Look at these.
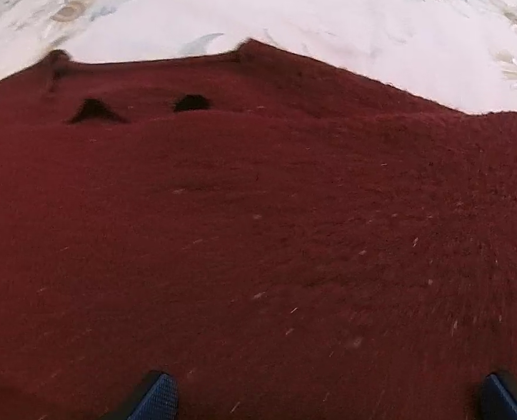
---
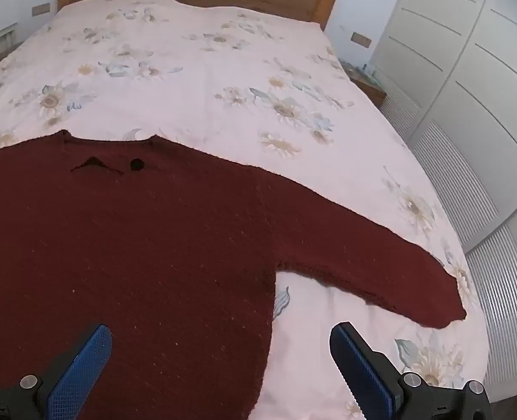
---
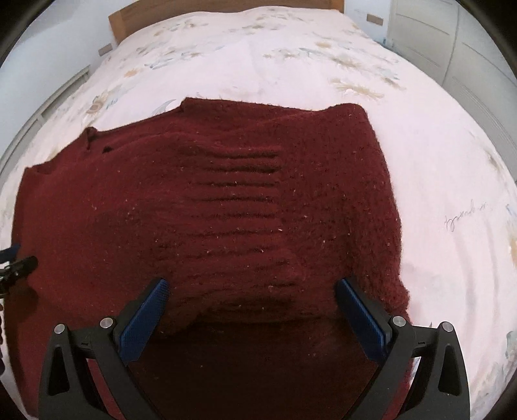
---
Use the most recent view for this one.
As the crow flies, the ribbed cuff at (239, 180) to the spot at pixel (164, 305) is 9 cm.
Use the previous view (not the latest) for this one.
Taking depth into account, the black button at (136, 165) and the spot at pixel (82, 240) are 14 cm apart.
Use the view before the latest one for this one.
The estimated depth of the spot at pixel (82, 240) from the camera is 26 cm.
